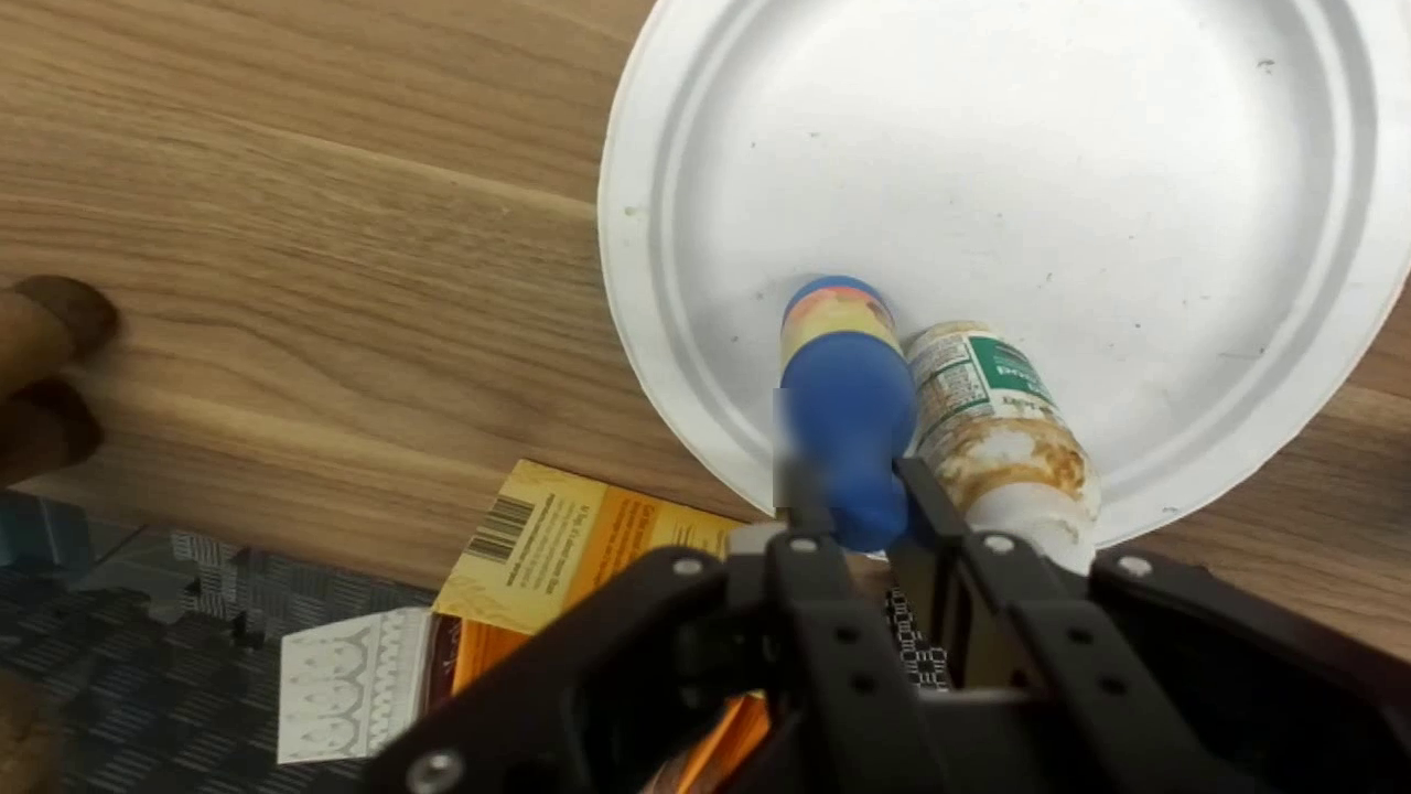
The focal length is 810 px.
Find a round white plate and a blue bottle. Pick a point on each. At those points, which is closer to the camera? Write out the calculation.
Round white plate: at (1099, 174), depth ≈ 22.8 cm
Blue bottle: at (850, 393), depth ≈ 18.2 cm
Compare the depths: 18.2 < 22.8
Answer: blue bottle
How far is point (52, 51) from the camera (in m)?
0.247
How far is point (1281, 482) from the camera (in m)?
0.265
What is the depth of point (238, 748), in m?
0.440
